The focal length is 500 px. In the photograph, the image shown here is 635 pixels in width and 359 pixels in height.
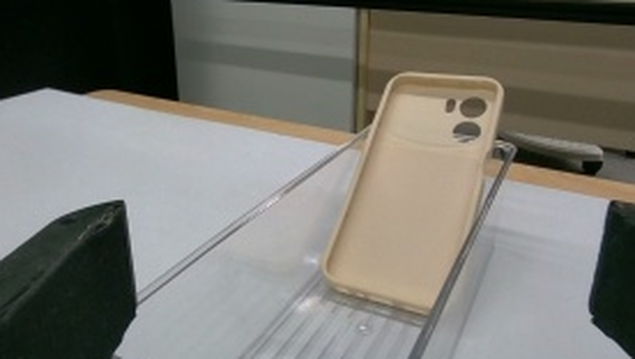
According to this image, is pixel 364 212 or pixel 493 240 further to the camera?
pixel 493 240

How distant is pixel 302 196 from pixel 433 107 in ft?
0.423

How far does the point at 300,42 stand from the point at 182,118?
1.110 metres

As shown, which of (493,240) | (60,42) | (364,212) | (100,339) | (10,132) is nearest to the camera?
(100,339)

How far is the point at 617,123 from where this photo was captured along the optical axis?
1305 mm

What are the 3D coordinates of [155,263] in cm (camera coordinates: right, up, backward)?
(-10.5, -5.5, -32.3)

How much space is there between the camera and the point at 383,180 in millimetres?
324

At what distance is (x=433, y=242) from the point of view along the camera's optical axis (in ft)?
0.955

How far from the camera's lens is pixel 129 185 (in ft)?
1.418

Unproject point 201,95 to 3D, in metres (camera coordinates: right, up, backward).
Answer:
(-0.449, 0.324, -1.940)

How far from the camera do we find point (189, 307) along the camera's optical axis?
0.205 metres

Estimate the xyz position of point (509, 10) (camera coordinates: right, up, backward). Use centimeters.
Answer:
(40.0, 35.2, -104.4)

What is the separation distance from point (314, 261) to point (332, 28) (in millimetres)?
1363

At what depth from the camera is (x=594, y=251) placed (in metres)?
0.337

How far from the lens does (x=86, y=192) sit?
0.419 m

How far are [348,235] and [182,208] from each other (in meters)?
0.154

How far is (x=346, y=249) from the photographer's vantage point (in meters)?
0.302

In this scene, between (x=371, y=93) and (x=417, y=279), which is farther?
(x=371, y=93)

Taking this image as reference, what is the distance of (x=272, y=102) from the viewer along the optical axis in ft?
5.872

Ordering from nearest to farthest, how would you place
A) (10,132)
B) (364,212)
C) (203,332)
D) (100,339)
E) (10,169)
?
(100,339)
(203,332)
(364,212)
(10,169)
(10,132)

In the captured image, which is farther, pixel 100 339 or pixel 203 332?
pixel 203 332

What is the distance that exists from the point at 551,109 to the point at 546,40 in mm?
188

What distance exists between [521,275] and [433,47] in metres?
1.257
